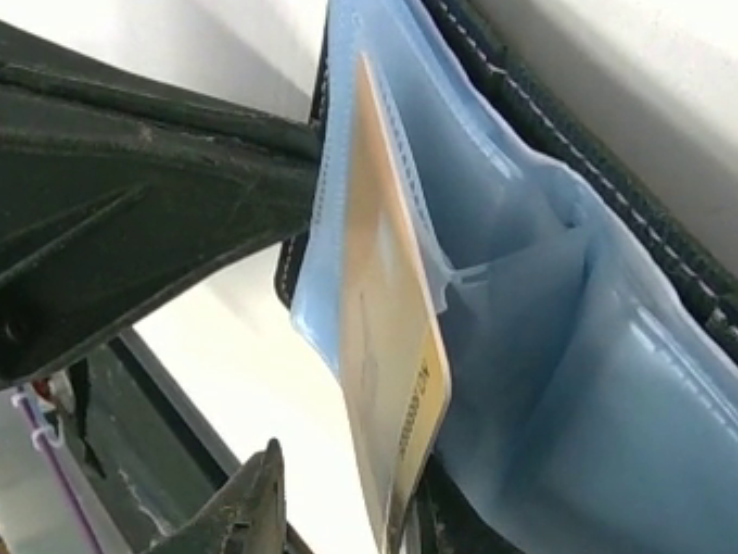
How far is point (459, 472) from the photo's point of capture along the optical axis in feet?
0.411

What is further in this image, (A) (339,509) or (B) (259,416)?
(B) (259,416)

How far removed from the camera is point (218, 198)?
16.5 cm

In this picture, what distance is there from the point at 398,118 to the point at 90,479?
396 mm

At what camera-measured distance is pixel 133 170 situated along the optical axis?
0.520ft

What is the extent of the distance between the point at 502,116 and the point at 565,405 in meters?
0.042

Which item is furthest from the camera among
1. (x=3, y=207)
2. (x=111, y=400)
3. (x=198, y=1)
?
(x=111, y=400)

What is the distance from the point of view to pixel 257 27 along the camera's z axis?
0.194m

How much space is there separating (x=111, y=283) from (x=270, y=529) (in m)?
0.078

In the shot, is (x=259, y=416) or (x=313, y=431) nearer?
(x=313, y=431)

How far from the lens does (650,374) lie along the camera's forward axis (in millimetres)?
99

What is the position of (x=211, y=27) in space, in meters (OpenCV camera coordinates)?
(-0.038, -0.060, 0.211)

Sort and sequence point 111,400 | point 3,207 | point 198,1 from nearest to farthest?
point 3,207 < point 198,1 < point 111,400

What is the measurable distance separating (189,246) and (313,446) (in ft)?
0.258

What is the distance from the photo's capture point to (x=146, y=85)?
16.4cm

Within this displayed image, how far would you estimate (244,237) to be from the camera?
17.3cm

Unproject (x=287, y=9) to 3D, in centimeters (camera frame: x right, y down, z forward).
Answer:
(-1.7, -5.5, 18.2)

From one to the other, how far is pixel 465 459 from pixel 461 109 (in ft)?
0.163

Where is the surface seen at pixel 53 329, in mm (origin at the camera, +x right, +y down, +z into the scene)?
(-67, 11, 180)

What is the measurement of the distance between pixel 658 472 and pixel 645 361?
1.4cm

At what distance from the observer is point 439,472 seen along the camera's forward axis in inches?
4.97

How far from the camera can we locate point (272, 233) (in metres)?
0.173

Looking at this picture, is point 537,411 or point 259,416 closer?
point 537,411
